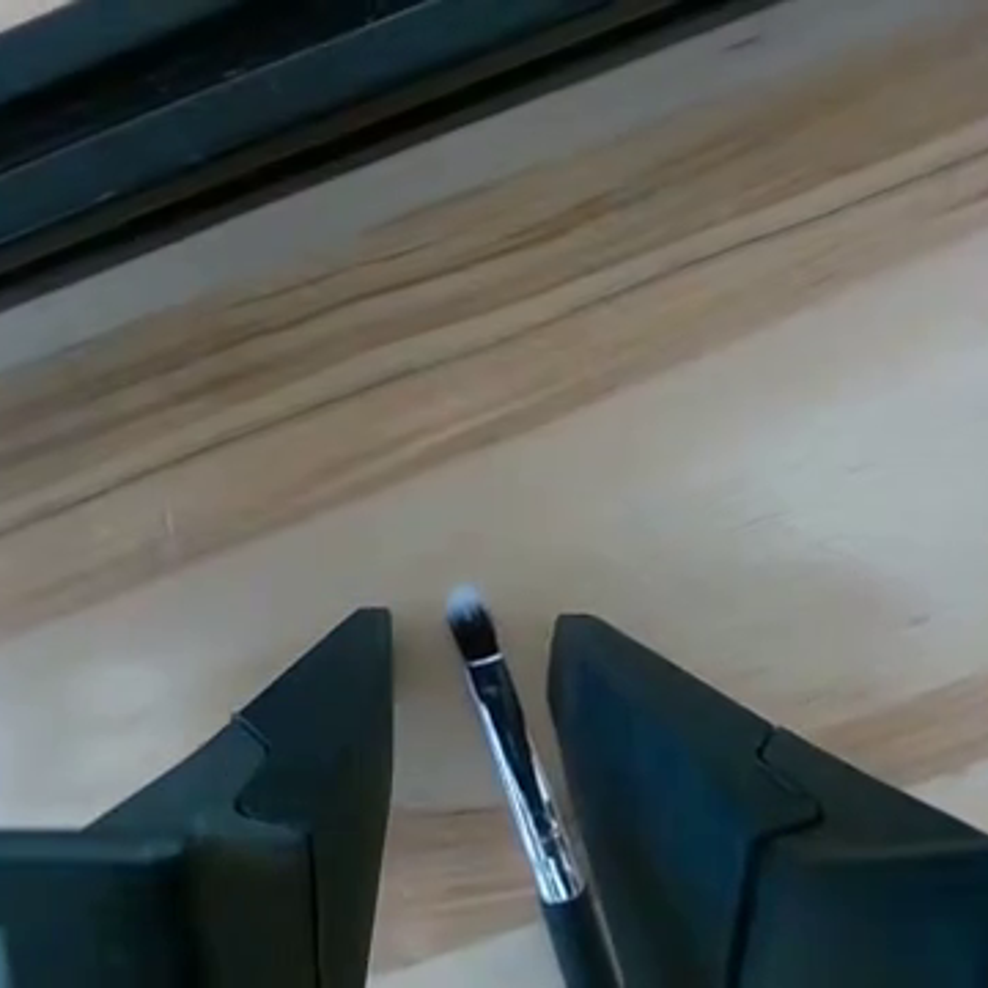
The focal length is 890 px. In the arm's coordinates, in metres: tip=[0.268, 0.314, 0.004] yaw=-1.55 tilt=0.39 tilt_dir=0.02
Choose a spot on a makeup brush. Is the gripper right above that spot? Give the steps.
Makeup brush: at (506, 747)
Going straight down, the gripper lands at: (492, 658)
Offset right in the image ≈ 0.001 m
Offset up in the image ≈ -0.010 m
Image right, in the arm's axes = (cos(yaw), sin(yaw)) = (cos(-1.55), sin(-1.55)) = (0.021, -1.000)
Image up, in the arm's axes = (-sin(yaw), cos(yaw)) = (1.000, 0.021)
Move = offset right × image right + offset up × image up = 0.001 × (0.021, -1.000) + (-0.010) × (1.000, 0.021) = (-0.010, -0.001) m
Target = tip + move = (0.268, 0.314) + (-0.010, -0.001) = (0.258, 0.313) m
Distance to move = √((-0.010)² + (-0.001)²) = 0.010 m
Lined up (within 0.02 m)? 0.010 < 0.02, so yes
